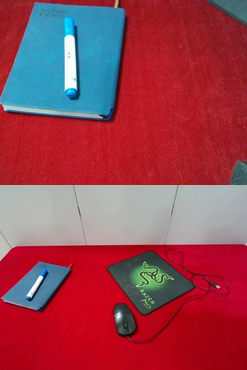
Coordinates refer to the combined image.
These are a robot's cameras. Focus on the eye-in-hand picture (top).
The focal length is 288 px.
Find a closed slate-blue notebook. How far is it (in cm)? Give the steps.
Location: (42, 76)
Opposite edges: (16, 54), (119, 65)
Size in pixels = sqrt((119 - 16)^2 + (65 - 54)^2) = 104 px
Actual size ≈ 15.2 cm
Depth = focal length * actual size / size in pixels = 288 * 15.2 / 104 = 42.1 cm
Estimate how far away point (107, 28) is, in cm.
45.2
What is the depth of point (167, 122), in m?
0.379
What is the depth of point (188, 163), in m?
0.349
